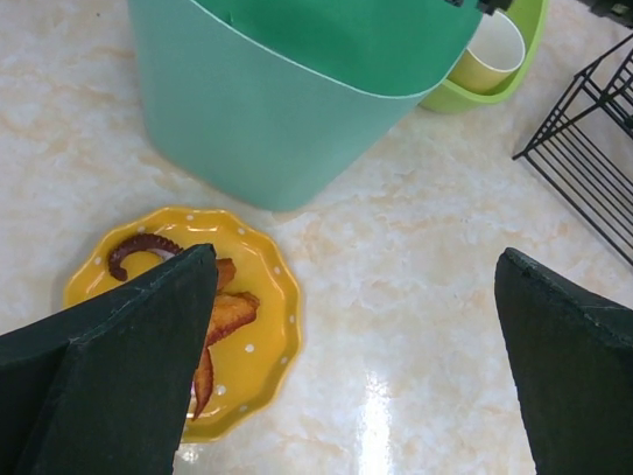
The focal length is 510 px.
Please say distance from gripper finger tip until the yellow plate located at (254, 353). In cm, please. Answer in a sentence.
Answer:
That's about 32.6 cm.
Which way to the green tub located at (300, 37) from the tool tip, left or right? Tell me briefly.
Answer:
Left.
How far ahead along the tool axis is the green tub located at (300, 37) from the TCP? In cm, please. Tell me briefly.
Answer:
Estimated 39.3 cm.
